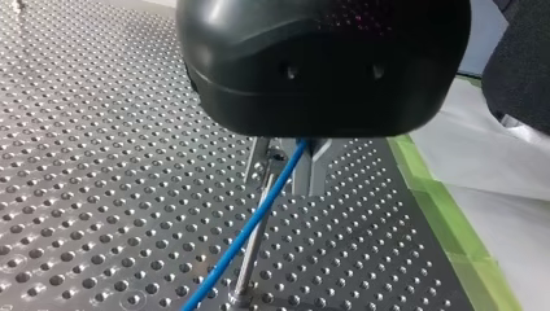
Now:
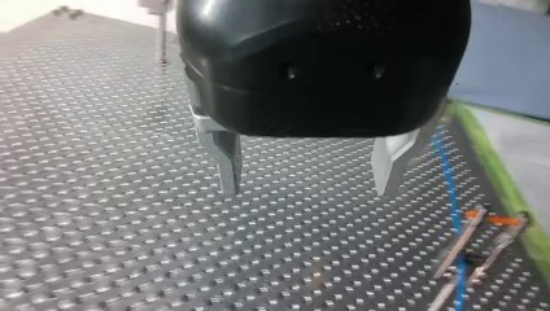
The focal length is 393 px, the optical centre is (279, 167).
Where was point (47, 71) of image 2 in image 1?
out of view
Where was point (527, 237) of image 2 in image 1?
[408, 170]
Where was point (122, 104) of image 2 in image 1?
out of view
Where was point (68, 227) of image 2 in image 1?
out of view
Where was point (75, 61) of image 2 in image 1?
out of view
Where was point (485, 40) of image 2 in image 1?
out of view
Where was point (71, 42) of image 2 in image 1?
out of view
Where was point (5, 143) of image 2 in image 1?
out of view
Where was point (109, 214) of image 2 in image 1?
out of view
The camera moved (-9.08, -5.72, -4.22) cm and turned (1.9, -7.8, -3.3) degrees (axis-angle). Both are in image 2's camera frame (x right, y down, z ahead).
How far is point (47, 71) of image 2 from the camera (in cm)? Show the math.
Match in image 1: out of view, so can't triangulate
Depth ≈ 58.2 cm
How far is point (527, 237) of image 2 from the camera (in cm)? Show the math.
Match in image 1: (408, 170)
Lens distortion: small
Without the rotation = (408, 170) rotated by (-1.9, 7.8, 3.3) degrees = (470, 193)
Disparity in x = 470 - 527 = -57 px
Pixels from centre = 470 - 279 = 191 px
Depth = (focal length × move right - pixels from centre × move ahead) / disparity = (393 × (-9.08) - 191 × (-4.22)) / (-57) = (-3568.44 - (-806.02)) / (-57) = -2762.42 / (-57) = 48.5 cm
